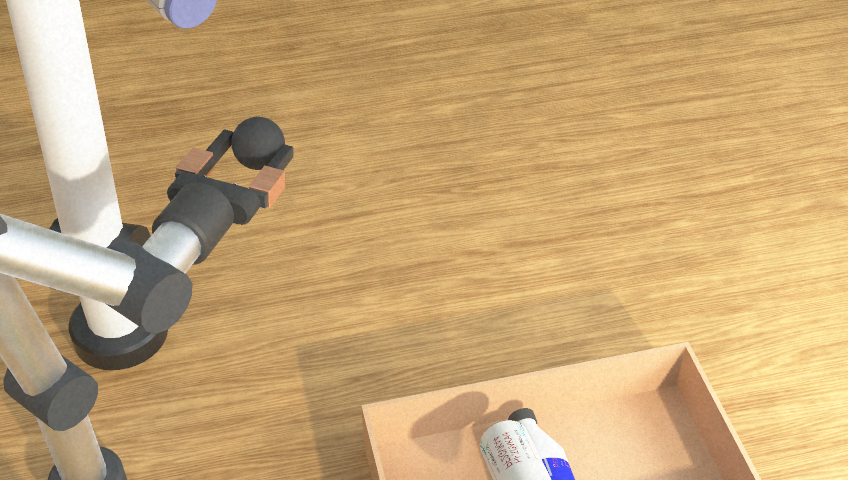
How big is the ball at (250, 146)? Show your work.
Actual span ≈ 5.4 cm
Edges: (239, 161), (271, 121)
Span in pixels = √((271 − 239)² + (161 − 121)²) = 51 px
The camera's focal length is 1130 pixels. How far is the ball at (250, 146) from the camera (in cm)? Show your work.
Depth = focal length × actual span / span in pixels = 1130 × 5.4 / 51 = 119.6 cm
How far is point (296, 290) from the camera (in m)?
1.450
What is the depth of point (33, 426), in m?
1.300
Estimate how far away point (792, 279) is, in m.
1.460
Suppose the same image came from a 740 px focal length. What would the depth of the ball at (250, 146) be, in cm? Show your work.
Depth = focal length × actual span / span in pixels = 740 × 5.4 / 51 = 78.4 cm
